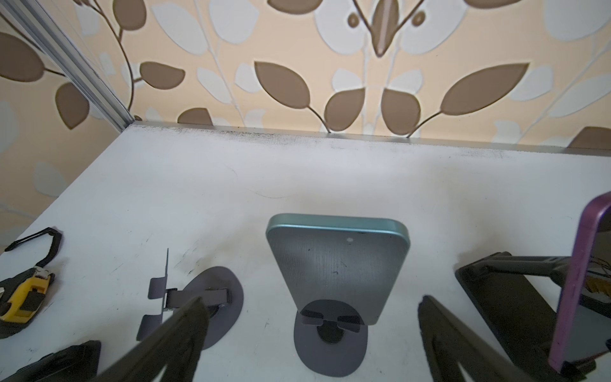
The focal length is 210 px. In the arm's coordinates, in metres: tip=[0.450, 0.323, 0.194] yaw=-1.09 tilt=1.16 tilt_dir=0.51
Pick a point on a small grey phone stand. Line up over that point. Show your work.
Small grey phone stand: at (330, 344)
Where the gripper would land: (323, 346)
Offset right in the image: about 0.009 m
Offset up in the image: about 0.002 m
Image right, in the arm's axes = (cos(yaw), sin(yaw)) = (cos(-1.09), sin(-1.09)) = (0.462, -0.887)
Image up, in the arm's axes = (-sin(yaw), cos(yaw)) = (0.887, 0.462)
Move = offset right * image right + offset up * image up = 0.009 * (0.462, -0.887) + 0.002 * (0.887, 0.462) = (0.006, -0.007) m
Goal = tip + move = (0.450, 0.323) + (0.006, -0.007) = (0.456, 0.316) m
Length of the move = sqrt(0.006^2 + (-0.007)^2) = 0.009 m
Lined up already (within 0.02 m)? 0.009 < 0.02, so yes
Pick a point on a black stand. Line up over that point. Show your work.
Black stand: at (495, 290)
Where the gripper would land: (323, 346)
Offset right in the image: about 0.202 m
Offset up in the image: about 0.046 m
Image right, in the arm's axes = (cos(yaw), sin(yaw)) = (cos(-1.09), sin(-1.09)) = (0.462, -0.887)
Image up, in the arm's axes = (-sin(yaw), cos(yaw)) = (0.887, 0.462)
Move = offset right * image right + offset up * image up = 0.202 * (0.462, -0.887) + 0.046 * (0.887, 0.462) = (0.134, -0.158) m
Goal = tip + move = (0.450, 0.323) + (0.134, -0.158) = (0.584, 0.165) m
Length of the move = sqrt(0.134^2 + (-0.158)^2) = 0.207 m
Lined up already (within 0.02 m)? 0.207 >= 0.02, so no
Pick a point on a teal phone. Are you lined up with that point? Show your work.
Teal phone: at (337, 267)
Where the gripper would land: (323, 346)
Offset right in the image: about 0.014 m
Offset up in the image: about 0.023 m
Image right, in the arm's axes = (cos(yaw), sin(yaw)) = (cos(-1.09), sin(-1.09)) = (0.462, -0.887)
Image up, in the arm's axes = (-sin(yaw), cos(yaw)) = (0.887, 0.462)
Move = offset right * image right + offset up * image up = 0.014 * (0.462, -0.887) + 0.023 * (0.887, 0.462) = (0.027, -0.002) m
Goal = tip + move = (0.450, 0.323) + (0.027, -0.002) = (0.477, 0.321) m
Length of the move = sqrt(0.027^2 + (-0.002)^2) = 0.027 m
Lined up (within 0.02 m)? 0.027 >= 0.02, so no
